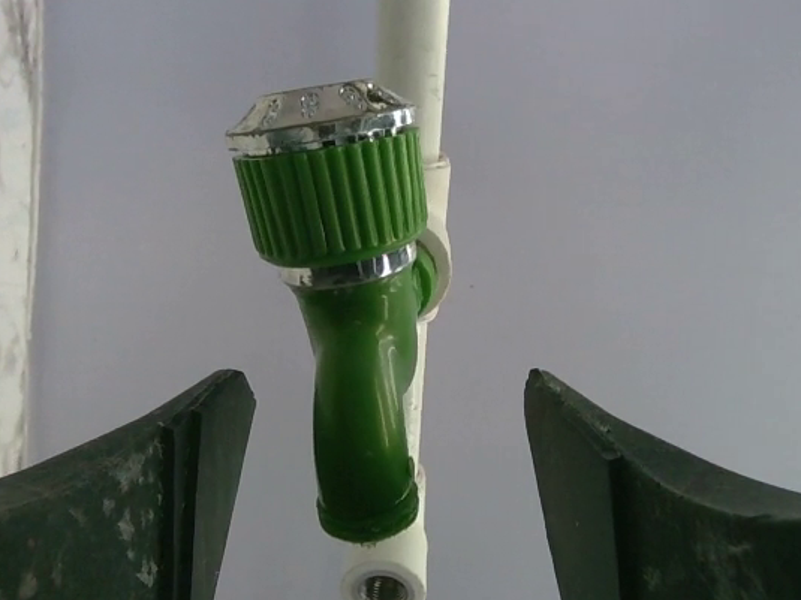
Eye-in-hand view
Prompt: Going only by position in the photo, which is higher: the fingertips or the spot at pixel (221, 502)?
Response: the fingertips

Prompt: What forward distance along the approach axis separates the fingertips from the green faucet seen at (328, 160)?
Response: 5 mm

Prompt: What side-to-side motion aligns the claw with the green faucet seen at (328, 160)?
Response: 8 mm left

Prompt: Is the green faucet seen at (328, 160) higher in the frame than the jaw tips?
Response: yes

